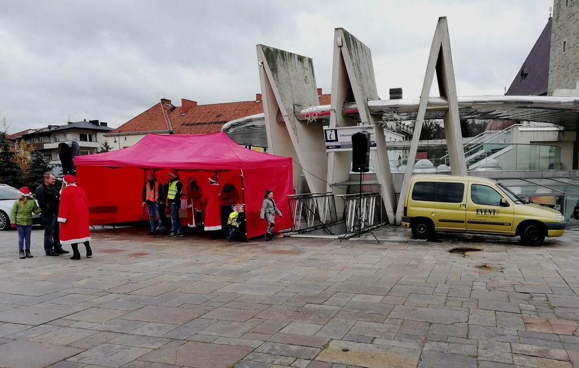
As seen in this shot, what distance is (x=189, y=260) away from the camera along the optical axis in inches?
390

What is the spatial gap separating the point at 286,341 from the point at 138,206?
13.7 metres

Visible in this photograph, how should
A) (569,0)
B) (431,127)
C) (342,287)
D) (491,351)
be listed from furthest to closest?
(431,127) → (569,0) → (342,287) → (491,351)

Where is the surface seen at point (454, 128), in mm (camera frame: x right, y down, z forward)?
(6056, -2026, 16750)

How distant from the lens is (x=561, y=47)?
121 feet

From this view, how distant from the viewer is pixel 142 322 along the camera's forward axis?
18.5ft

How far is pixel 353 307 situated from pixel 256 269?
3.06 meters

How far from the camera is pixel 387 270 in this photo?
342 inches

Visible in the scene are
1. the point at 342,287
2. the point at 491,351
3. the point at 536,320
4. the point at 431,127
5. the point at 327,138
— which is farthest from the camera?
the point at 431,127

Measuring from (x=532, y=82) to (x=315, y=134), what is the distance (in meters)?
37.6

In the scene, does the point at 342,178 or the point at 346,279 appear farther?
the point at 342,178

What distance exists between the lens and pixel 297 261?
962cm

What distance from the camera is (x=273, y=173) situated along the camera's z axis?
45.6 ft

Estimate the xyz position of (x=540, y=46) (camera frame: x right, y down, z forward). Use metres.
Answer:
(27.76, -15.21, 50.34)

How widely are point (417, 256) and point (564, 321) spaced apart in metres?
4.67

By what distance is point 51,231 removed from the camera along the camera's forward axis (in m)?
10.3

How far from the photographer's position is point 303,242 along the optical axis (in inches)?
503

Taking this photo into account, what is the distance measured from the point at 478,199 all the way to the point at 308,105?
9.90 metres

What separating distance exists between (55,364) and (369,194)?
504 inches

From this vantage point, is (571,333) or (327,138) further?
(327,138)

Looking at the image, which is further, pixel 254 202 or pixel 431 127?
pixel 431 127

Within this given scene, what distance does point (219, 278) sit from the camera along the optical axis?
315 inches

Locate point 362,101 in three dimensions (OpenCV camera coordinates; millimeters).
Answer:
(2728, -3065, 16984)
